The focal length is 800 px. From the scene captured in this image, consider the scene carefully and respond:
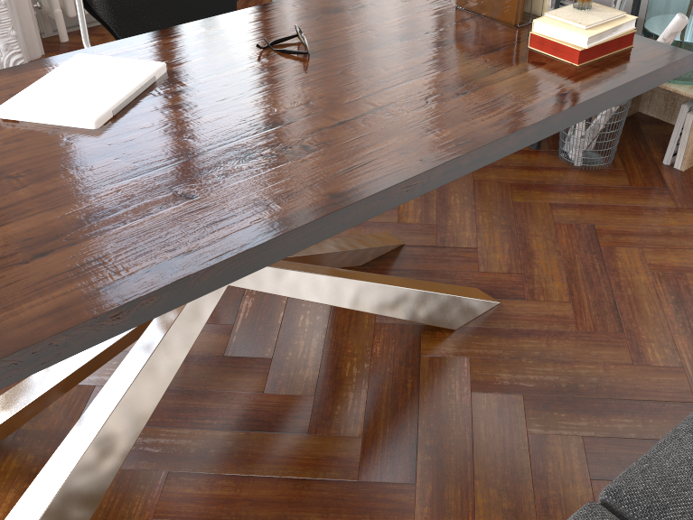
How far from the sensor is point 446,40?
204 cm

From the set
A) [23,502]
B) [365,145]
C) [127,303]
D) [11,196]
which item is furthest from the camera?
[23,502]

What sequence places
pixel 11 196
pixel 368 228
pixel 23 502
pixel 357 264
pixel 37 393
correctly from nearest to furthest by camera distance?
pixel 11 196 → pixel 23 502 → pixel 37 393 → pixel 357 264 → pixel 368 228

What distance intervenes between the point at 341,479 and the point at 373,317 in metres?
0.60

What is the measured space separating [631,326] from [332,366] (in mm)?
867

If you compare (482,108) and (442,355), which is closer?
(482,108)

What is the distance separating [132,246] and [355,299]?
0.89 m

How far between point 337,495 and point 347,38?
1126 millimetres

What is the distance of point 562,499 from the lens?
1769mm

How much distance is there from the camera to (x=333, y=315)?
2332mm

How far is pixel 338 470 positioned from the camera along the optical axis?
6.10 ft

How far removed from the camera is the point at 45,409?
2.05 meters

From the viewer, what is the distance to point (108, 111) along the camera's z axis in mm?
1677

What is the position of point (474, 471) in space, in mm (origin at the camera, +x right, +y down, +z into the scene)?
(299, 495, 1845)

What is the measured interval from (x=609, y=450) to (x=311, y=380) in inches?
30.4

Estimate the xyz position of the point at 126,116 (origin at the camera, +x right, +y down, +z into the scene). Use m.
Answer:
(-0.45, -0.30, 1.70)

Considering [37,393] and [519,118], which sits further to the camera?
[37,393]

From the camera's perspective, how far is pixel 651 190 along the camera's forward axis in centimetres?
288

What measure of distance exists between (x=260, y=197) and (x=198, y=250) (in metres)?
0.18

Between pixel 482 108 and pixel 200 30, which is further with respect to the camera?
pixel 200 30

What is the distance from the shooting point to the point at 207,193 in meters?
1.43

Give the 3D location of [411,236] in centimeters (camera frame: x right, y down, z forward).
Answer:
(22, -8, 266)

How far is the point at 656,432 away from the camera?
1.92 m
